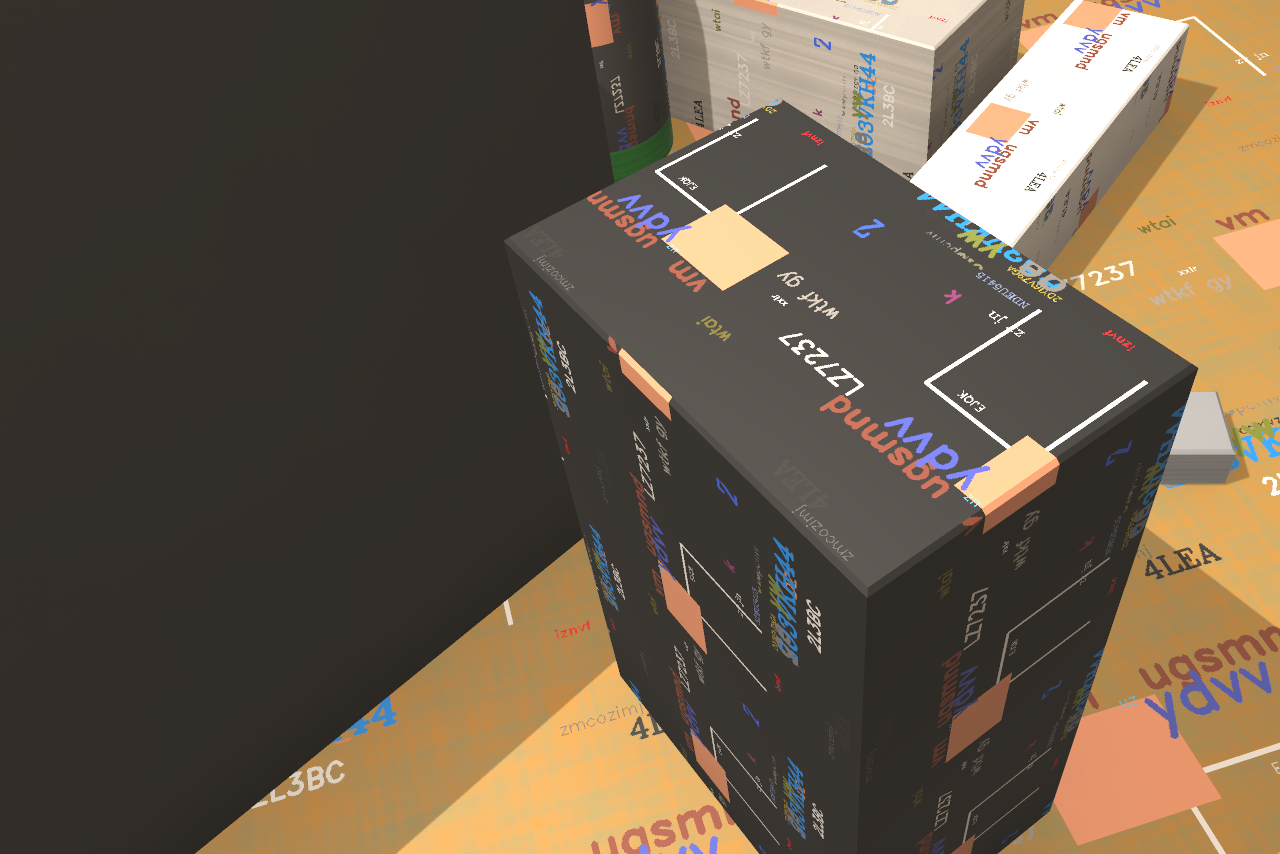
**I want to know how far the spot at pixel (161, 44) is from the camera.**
Roughly 198 mm.

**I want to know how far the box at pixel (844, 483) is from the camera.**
Roughly 166 mm.

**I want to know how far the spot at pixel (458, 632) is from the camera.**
Roughly 344 mm.

